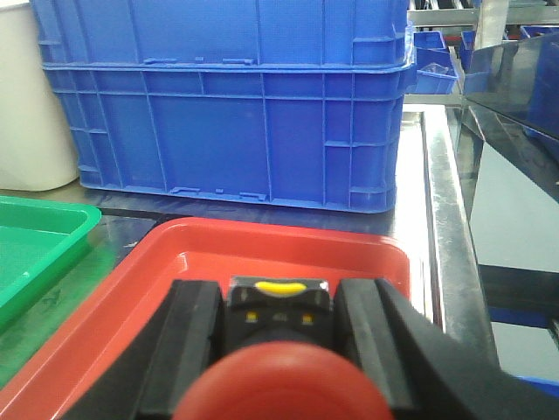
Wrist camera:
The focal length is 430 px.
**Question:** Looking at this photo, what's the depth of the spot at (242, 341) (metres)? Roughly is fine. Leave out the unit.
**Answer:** 0.10

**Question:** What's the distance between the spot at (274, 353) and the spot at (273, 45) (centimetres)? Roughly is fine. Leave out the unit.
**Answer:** 40

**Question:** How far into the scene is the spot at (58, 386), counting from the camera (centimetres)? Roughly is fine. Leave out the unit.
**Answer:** 30

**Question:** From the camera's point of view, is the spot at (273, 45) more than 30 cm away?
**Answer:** yes

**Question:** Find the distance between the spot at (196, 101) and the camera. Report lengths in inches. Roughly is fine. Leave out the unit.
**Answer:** 19

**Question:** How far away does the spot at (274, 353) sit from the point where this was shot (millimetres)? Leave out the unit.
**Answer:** 74

